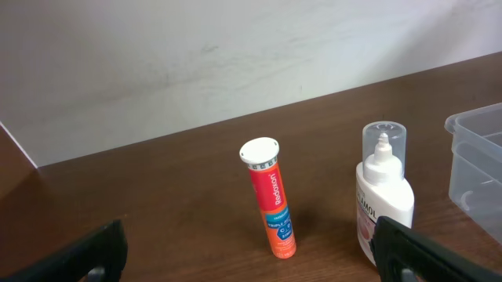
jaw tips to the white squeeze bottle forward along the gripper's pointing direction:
3.6 inches.
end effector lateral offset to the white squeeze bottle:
4.1 inches right.
